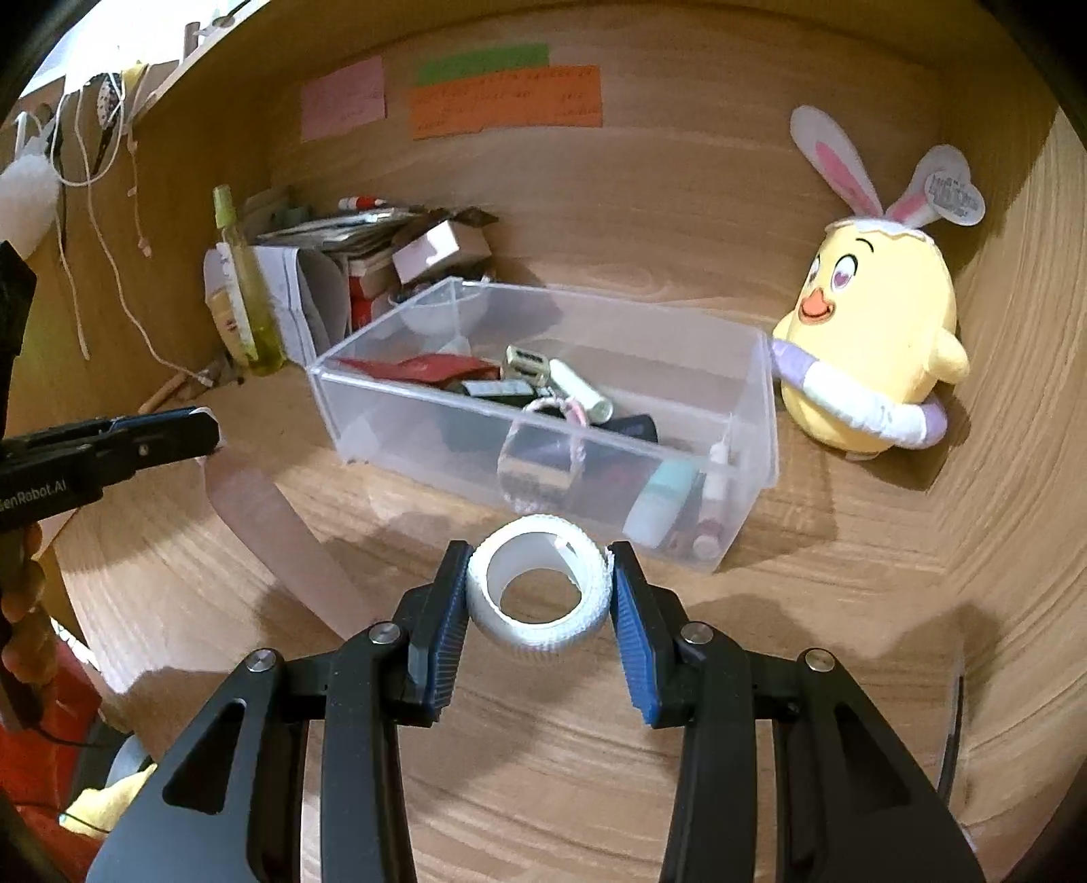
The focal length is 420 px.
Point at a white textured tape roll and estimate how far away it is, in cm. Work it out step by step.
Location: (537, 541)
Edges: (481, 630), (594, 544)
Apparent size = √((594 − 481)² + (630 − 544)²) = 142 px
Physical size ≈ 3.7 cm
Distance = focal length × physical size / apparent size = 420 × 3.7 / 142 = 10.9 cm
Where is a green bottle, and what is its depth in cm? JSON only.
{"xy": [262, 344], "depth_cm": 37.6}
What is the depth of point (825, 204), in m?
0.252
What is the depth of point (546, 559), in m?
0.119
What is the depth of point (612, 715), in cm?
14.8
